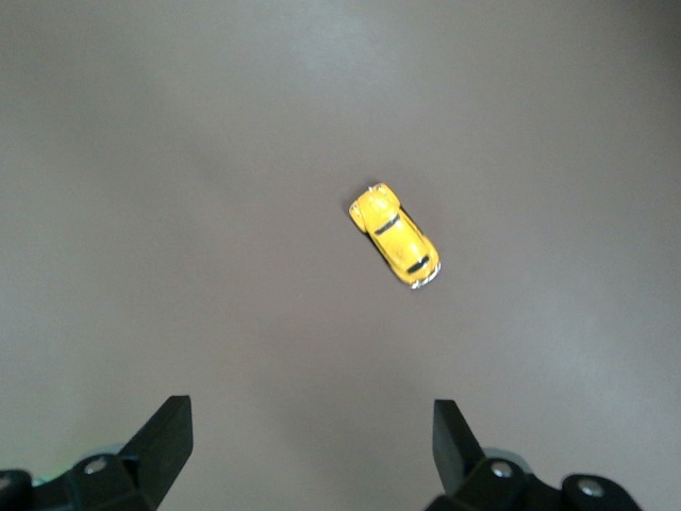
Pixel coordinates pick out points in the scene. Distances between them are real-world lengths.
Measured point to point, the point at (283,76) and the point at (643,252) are 40.2 centimeters apart.
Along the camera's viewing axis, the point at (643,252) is 41.2 centimeters out.
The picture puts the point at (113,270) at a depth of 44.5 centimeters.
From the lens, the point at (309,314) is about 44.1 centimeters away.
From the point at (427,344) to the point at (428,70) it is 27.7 centimeters.
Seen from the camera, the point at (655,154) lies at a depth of 39.8 centimeters.
